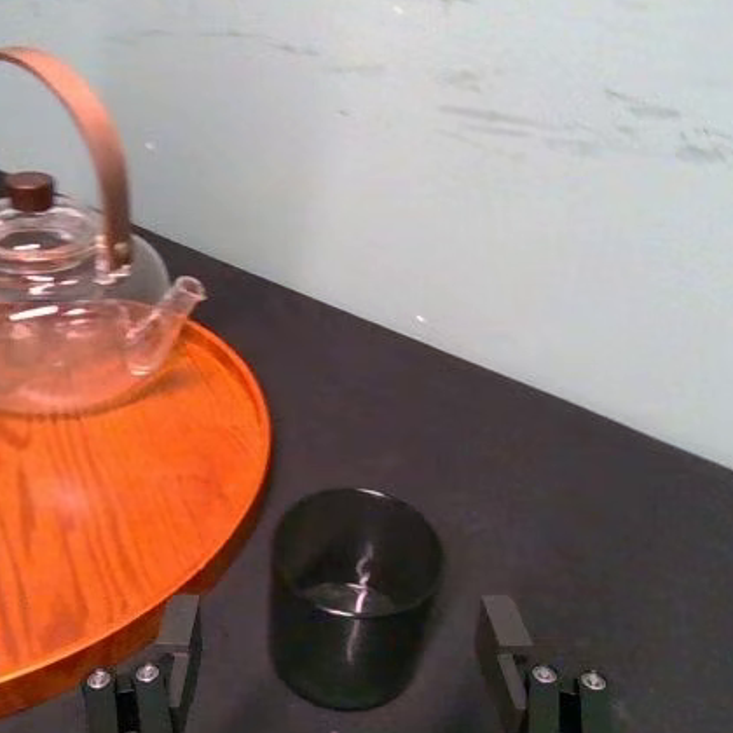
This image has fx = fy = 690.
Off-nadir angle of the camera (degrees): 59
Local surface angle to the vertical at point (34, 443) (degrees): 89
